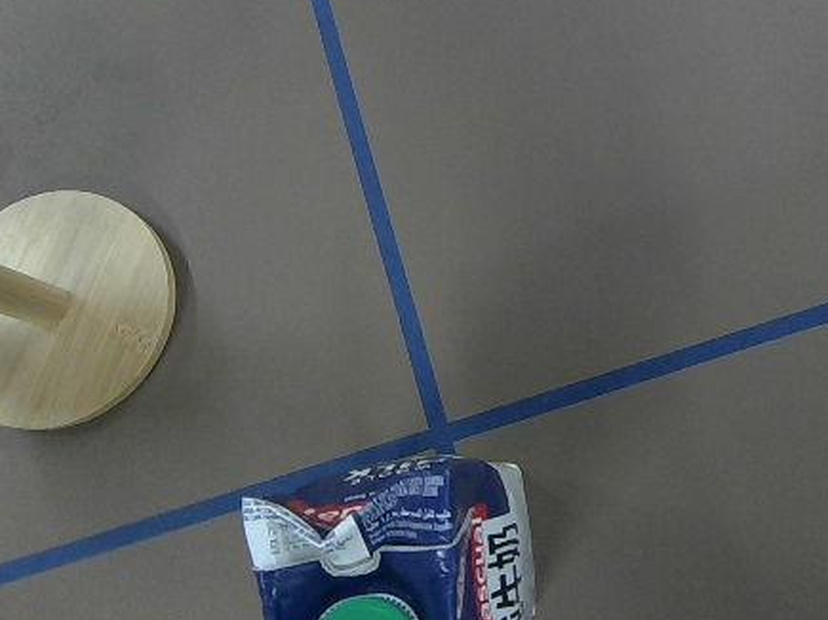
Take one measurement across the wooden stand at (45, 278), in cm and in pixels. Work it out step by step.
Physical size ≈ 12.6 cm
Endpoints: (26, 200), (81, 421)
Apparent size = sqrt((81 - 26)^2 + (421 - 200)^2) = 228 px
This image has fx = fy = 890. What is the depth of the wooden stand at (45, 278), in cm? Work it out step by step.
Depth = focal length * physical size / apparent size = 890 * 12.6 / 228 = 49.2 cm
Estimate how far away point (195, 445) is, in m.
0.456
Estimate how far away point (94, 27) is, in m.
0.520
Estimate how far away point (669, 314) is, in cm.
46.2
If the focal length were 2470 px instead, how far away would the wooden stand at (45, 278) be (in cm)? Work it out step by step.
Depth = focal length * physical size / apparent size = 2470 * 12.6 / 228 = 136.5 cm
